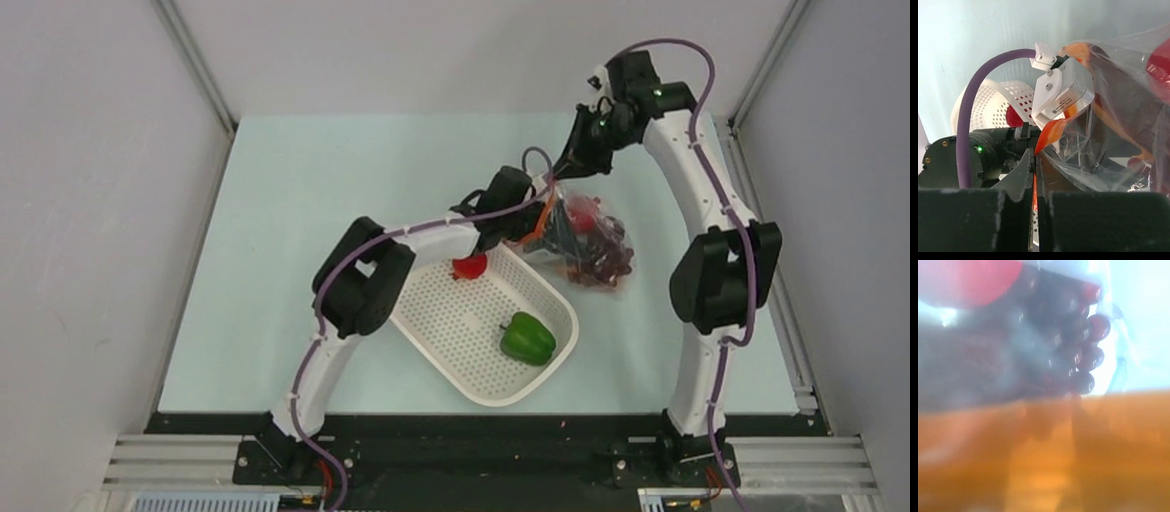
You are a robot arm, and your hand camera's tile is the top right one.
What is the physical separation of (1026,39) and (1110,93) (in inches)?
6.96

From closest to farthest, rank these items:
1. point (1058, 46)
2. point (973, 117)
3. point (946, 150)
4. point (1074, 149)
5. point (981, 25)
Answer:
point (946, 150) < point (1074, 149) < point (1058, 46) < point (981, 25) < point (973, 117)

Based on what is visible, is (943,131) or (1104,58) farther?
(943,131)

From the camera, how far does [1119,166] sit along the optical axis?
244 millimetres

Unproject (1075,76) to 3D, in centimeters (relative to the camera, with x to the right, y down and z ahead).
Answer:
(2.5, -4.0, 16.4)

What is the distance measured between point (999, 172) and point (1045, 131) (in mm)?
74

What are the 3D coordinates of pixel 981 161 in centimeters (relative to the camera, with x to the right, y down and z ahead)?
(-5.3, 3.0, 17.0)

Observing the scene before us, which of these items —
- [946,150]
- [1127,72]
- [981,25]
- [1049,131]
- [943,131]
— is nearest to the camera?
[1049,131]

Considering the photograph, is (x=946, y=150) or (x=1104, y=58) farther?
(x=1104, y=58)

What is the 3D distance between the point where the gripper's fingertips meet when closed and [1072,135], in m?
0.070

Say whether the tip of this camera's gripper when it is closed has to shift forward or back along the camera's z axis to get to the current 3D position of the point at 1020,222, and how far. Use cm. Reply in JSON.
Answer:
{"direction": "back", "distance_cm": 9.8}

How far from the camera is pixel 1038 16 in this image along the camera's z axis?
0.316 meters

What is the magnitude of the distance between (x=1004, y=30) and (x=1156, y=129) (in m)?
0.292

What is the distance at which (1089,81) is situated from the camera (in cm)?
17.4

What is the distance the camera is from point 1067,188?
78 mm

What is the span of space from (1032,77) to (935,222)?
1.156 feet

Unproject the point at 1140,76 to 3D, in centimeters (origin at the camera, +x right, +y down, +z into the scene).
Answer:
(11.6, -6.0, 24.8)

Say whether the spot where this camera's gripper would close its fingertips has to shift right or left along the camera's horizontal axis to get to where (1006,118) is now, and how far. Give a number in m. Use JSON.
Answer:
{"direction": "left", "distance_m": 0.056}

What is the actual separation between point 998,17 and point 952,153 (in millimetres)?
282

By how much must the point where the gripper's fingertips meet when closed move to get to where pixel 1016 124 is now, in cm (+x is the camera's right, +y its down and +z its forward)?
(-3.9, -1.9, 18.9)

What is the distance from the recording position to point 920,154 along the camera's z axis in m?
0.821

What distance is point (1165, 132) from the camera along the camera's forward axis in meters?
0.245

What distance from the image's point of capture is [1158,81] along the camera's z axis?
9.36 inches

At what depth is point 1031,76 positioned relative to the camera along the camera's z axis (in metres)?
0.369

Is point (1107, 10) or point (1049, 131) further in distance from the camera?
point (1107, 10)

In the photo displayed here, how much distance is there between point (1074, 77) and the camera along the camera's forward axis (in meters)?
0.163

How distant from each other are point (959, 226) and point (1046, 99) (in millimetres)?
149
